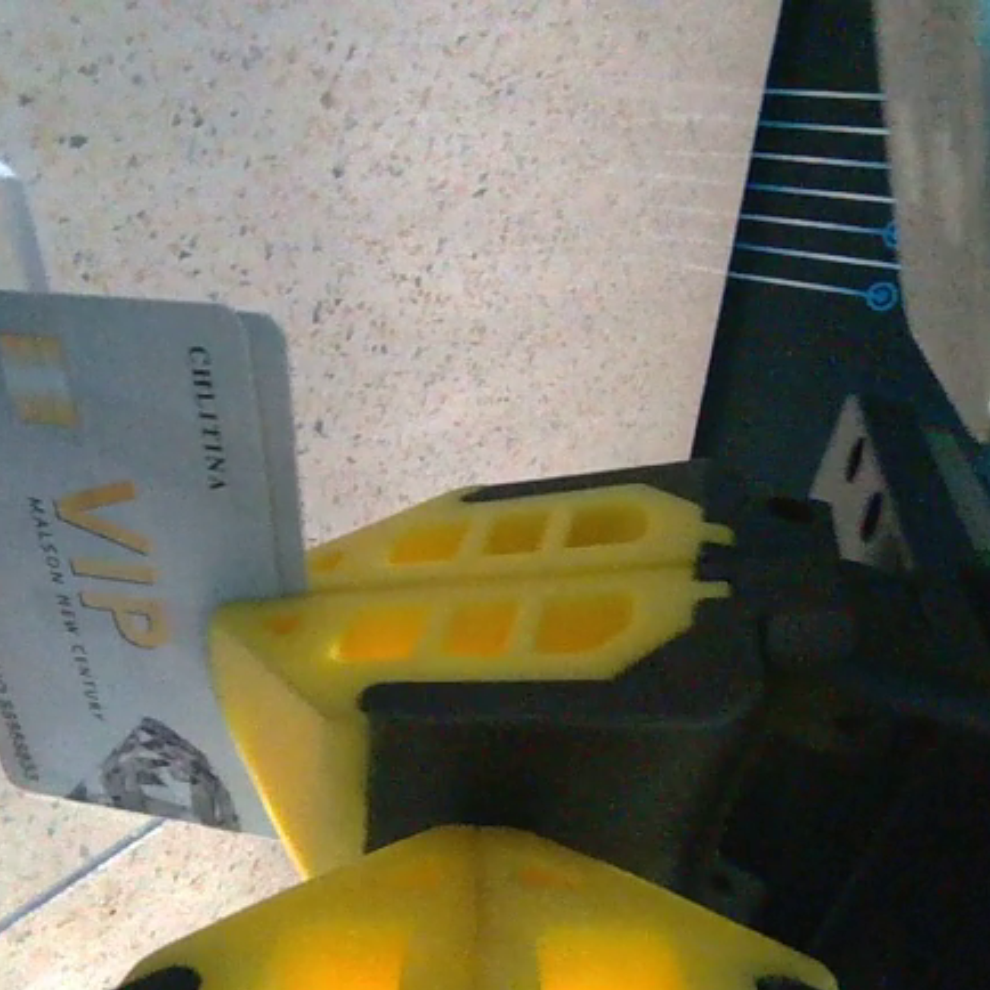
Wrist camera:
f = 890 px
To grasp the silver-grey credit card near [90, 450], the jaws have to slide left.
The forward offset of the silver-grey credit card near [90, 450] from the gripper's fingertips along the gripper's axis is 3.3 cm.
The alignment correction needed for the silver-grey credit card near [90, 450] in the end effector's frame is 4.7 cm to the left and 3.4 cm up.
